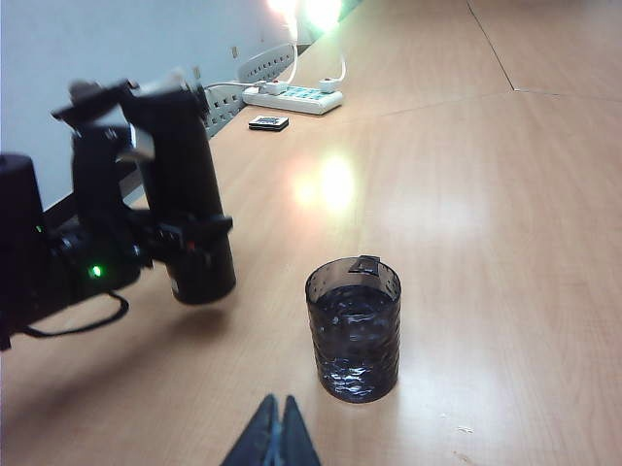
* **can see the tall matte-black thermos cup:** Yep
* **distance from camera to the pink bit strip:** Not visible
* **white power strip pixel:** (292,96)
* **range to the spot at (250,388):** 39.6 cm
